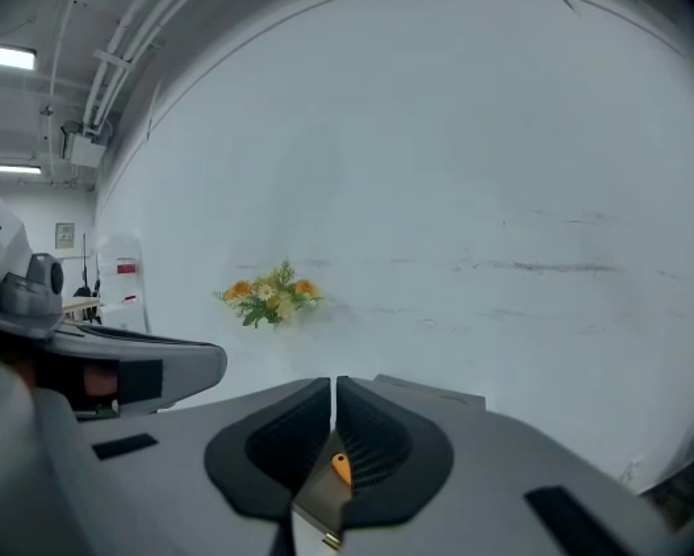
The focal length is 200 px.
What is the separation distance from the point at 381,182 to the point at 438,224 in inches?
5.99

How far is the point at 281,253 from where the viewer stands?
51.7 centimetres

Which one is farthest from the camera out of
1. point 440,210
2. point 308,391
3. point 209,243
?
point 209,243

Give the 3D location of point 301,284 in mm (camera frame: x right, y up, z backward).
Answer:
(-95, -14, -412)

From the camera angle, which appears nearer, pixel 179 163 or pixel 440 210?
pixel 440 210

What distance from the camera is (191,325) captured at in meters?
0.718

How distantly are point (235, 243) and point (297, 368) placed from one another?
427mm

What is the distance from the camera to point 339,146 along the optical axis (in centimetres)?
44.2

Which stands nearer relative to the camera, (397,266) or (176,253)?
(397,266)

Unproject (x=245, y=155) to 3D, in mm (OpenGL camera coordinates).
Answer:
(-327, 404, -547)

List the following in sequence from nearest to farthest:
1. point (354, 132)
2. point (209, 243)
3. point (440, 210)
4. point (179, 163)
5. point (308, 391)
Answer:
point (308, 391), point (440, 210), point (354, 132), point (209, 243), point (179, 163)

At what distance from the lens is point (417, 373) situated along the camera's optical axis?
16.34 inches

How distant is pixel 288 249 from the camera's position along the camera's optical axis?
50.9 centimetres

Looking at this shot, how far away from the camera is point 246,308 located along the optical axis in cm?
39.6

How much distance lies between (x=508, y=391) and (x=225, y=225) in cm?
91.6

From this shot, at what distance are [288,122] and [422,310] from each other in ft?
2.041

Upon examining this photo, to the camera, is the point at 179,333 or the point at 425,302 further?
the point at 179,333

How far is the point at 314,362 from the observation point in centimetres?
50.6

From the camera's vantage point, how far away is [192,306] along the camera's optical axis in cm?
70.2

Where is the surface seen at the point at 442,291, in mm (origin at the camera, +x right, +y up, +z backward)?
(196, -26, -391)

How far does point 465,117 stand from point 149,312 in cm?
173.3

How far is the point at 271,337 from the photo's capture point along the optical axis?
0.553 metres

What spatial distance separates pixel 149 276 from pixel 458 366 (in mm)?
1529
